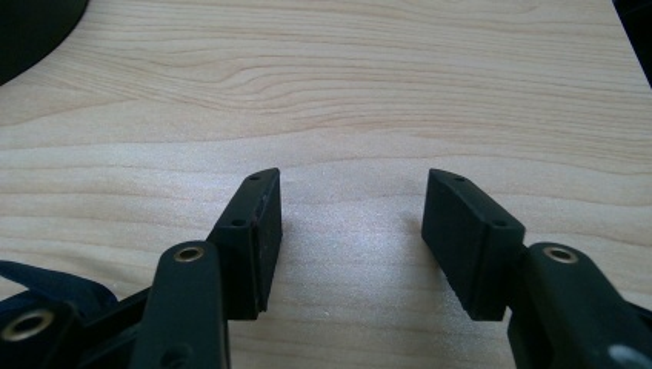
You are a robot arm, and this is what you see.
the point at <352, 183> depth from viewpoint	119 mm
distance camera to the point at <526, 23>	164 mm
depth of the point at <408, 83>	143 mm
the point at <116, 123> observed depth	132 mm
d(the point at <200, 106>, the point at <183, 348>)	111 mm
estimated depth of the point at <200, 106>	136 mm
